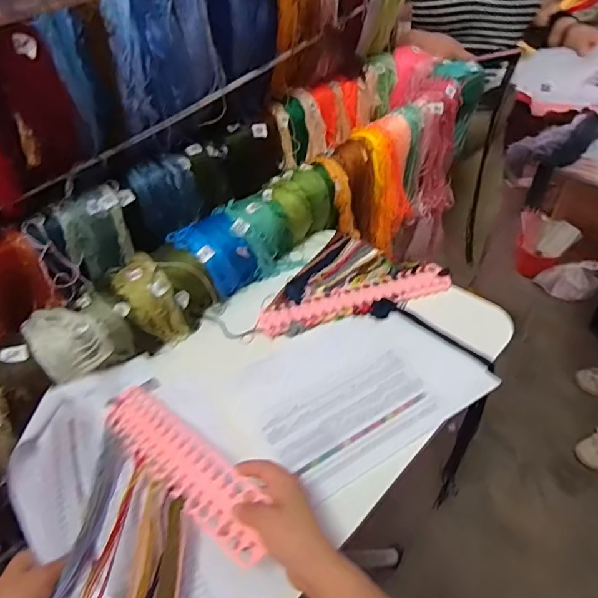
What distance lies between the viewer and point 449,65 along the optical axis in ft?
3.13

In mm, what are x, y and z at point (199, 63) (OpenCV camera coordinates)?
(-155, -366, 710)

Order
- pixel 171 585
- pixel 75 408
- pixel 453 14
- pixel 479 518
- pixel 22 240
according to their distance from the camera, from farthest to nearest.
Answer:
pixel 479 518 > pixel 453 14 > pixel 22 240 > pixel 75 408 > pixel 171 585

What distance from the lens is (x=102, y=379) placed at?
0.61 meters

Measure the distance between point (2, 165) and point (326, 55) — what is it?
0.59 m

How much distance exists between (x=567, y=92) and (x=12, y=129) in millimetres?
1848

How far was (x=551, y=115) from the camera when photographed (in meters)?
1.66

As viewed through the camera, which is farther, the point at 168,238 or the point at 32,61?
the point at 168,238

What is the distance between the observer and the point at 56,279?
27.31 inches

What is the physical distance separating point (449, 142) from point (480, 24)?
37.1 centimetres

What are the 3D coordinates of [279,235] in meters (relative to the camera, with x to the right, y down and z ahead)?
(-0.031, -0.104, 0.740)

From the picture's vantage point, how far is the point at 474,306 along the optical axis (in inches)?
26.29

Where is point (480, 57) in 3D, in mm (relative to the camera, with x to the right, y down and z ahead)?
(421, -562, 1060)

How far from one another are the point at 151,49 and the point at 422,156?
0.57 meters

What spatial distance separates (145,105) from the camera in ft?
2.26

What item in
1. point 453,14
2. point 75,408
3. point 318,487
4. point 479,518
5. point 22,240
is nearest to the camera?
point 318,487

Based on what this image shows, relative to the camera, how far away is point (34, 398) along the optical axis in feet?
1.78

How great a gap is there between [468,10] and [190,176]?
80.8 centimetres

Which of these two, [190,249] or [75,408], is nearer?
[75,408]

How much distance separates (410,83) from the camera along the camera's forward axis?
1.01m

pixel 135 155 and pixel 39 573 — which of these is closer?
pixel 39 573

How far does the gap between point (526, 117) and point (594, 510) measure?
1.37 meters

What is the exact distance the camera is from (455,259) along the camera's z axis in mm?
1713
